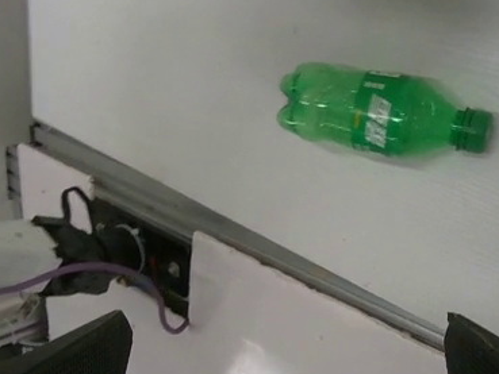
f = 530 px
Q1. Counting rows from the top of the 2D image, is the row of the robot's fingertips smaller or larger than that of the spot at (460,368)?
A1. smaller

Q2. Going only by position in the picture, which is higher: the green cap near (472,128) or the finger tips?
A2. the green cap near (472,128)

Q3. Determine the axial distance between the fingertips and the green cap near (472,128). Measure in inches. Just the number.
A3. 9.0

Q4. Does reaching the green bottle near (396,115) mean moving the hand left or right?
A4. right

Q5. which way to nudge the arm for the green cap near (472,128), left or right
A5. right

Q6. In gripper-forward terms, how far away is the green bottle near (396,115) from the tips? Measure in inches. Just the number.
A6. 9.3

